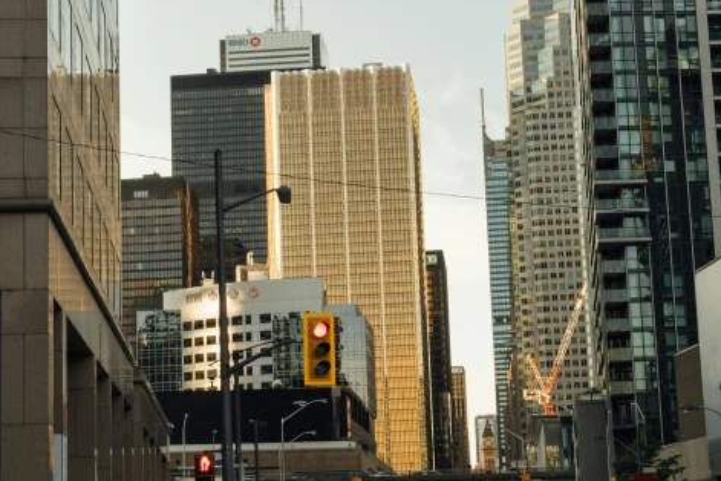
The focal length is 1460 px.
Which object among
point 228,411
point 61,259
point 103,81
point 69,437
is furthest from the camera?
point 103,81

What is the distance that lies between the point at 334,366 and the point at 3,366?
11.3 metres

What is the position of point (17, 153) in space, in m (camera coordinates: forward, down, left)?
(33.94, -2.01, 7.96)

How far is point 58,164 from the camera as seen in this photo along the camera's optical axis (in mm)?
36251

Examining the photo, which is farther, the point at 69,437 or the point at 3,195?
the point at 69,437

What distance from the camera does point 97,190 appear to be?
48.2 meters

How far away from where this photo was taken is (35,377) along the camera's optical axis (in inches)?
1315

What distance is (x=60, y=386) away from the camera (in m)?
35.9

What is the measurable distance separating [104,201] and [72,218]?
40.7 feet

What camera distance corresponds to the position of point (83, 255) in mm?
42407

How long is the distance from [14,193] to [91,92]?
43.3 ft

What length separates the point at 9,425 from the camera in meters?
33.3

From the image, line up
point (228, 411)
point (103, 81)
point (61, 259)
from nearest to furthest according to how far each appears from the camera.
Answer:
point (228, 411) → point (61, 259) → point (103, 81)

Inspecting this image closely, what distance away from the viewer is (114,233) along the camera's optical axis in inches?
2230

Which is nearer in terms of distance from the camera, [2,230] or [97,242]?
[2,230]

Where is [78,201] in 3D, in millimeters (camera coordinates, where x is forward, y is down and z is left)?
(41505, -1108, 8002)

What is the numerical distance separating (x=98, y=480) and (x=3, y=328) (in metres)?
16.1

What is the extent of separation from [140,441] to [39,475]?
30289mm

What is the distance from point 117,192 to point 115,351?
851 cm

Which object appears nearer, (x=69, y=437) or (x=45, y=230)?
(x=45, y=230)

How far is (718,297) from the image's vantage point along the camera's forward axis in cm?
7790

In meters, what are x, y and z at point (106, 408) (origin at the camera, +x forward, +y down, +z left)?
(49.96, 5.74, 8.70)

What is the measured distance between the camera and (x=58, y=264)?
3590 centimetres
